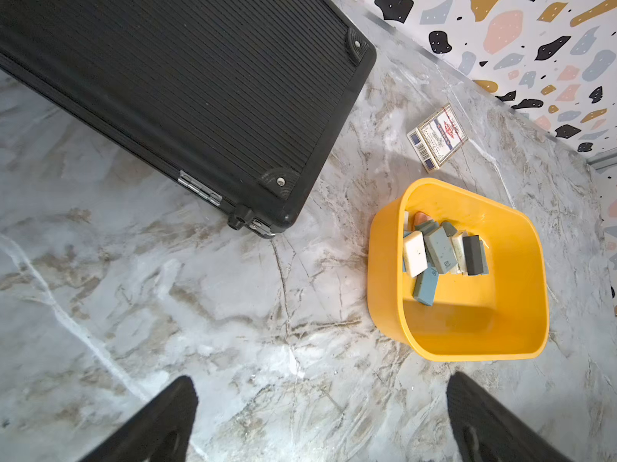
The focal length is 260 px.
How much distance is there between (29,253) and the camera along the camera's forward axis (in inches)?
7.15

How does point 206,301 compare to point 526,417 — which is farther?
point 526,417

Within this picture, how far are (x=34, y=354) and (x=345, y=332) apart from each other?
0.23 m

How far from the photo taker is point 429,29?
1.307ft

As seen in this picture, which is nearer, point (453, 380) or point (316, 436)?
point (453, 380)

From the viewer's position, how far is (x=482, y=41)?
0.40 meters

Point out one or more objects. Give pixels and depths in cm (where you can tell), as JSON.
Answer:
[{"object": "black case", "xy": [156, 80], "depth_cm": 17.5}, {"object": "storage box", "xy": [476, 344]}]

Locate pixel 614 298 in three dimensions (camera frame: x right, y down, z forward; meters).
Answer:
(0.708, 0.144, 0.557)

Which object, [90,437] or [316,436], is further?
[316,436]

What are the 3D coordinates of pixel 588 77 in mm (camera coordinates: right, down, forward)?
(483, -248, 432)

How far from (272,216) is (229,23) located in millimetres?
139

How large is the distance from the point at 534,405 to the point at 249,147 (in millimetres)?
516

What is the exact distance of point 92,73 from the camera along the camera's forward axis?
0.16 meters

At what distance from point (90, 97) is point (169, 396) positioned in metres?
0.17

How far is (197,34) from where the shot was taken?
190mm

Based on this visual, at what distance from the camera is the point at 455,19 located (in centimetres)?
38.0

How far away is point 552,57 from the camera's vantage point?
412 mm

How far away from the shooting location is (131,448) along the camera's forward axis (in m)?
0.07
